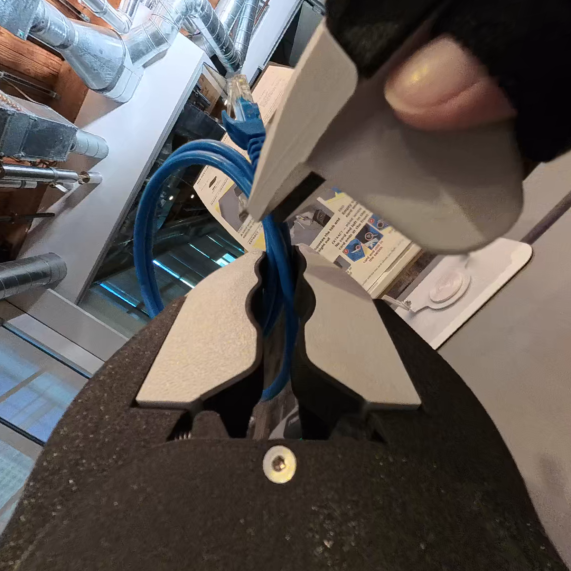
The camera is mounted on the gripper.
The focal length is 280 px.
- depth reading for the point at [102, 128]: 252.0 centimeters
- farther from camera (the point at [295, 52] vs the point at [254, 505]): the point at [295, 52]
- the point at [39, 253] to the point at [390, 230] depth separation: 257.0 centimeters
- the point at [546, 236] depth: 38.1 centimeters
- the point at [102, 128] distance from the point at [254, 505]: 338.3 centimeters
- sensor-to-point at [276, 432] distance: 74.6 centimeters
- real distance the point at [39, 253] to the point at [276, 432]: 352.2 centimeters
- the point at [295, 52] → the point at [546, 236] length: 489.0 centimeters
